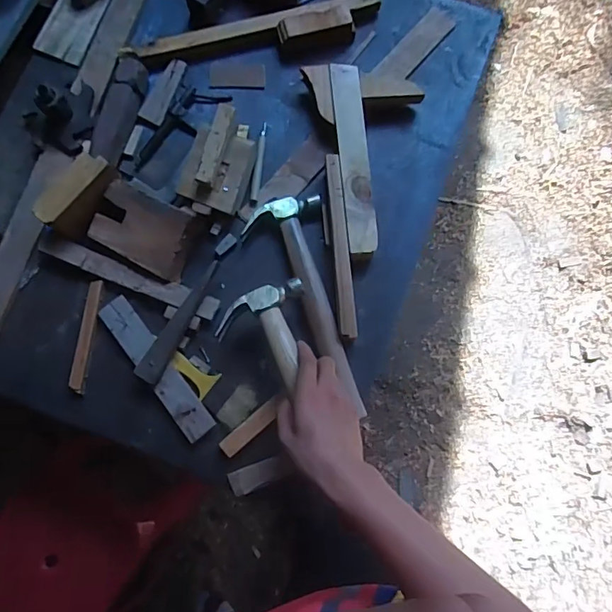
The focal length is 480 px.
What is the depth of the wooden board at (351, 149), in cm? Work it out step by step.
Opposite edges: (343, 64), (365, 256)
True size: about 26.6 cm
Size in pixels = sqrt((365 - 343)^2 + (256 - 64)^2) = 193 px
Distance from the camera = focal length * true size / size in pixels = 480 * 26.6 / 193 = 66.2 cm
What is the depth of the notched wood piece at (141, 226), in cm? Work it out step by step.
Opposite edges: (95, 214), (187, 257)
True size: about 13.8 cm
Size in pixels = sqrt((187 - 95)^2 + (257 - 214)^2) = 102 px
Distance from the camera = focal length * true size / size in pixels = 480 * 13.8 / 102 = 64.9 cm
